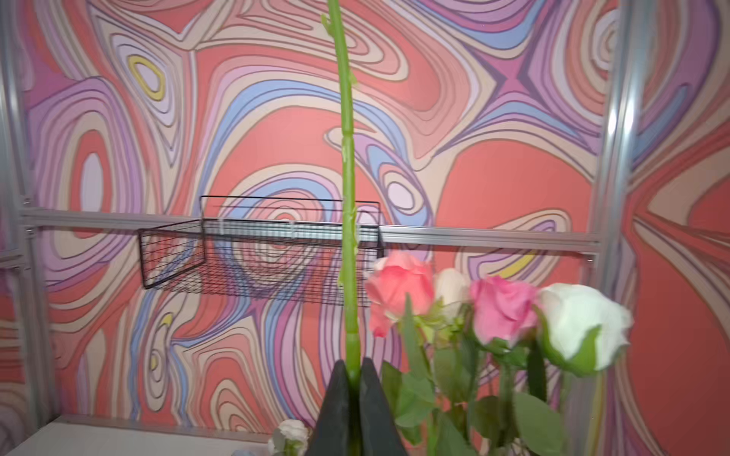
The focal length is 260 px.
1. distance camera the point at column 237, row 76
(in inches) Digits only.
21.3
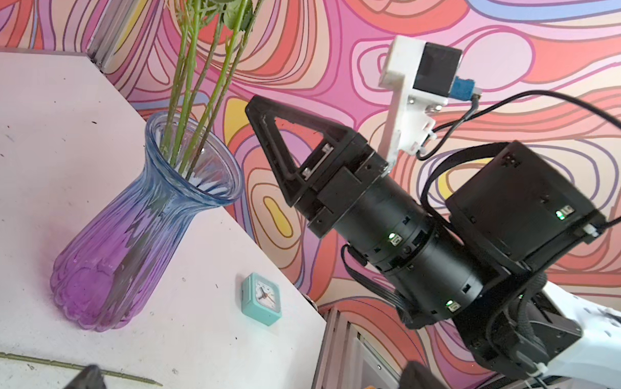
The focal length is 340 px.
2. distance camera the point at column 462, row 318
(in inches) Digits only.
11.2
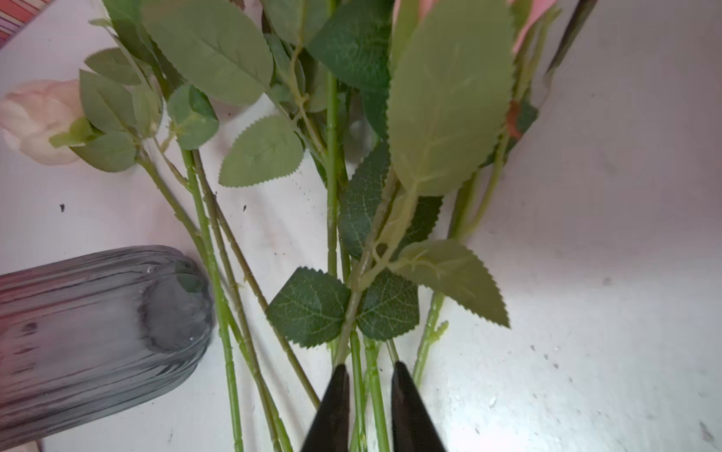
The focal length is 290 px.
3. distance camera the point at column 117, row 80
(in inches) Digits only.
8.5
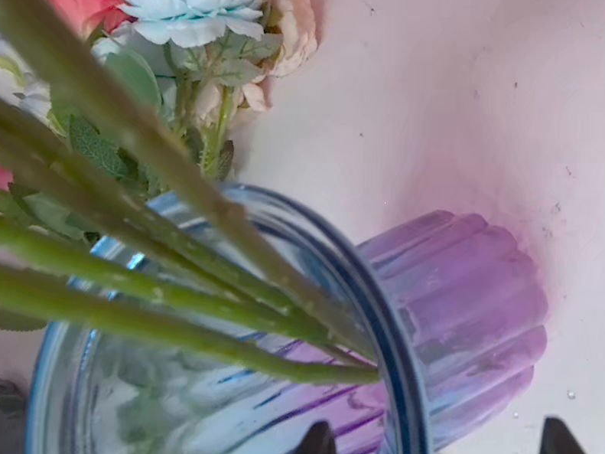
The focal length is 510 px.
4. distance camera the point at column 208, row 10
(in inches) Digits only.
11.7
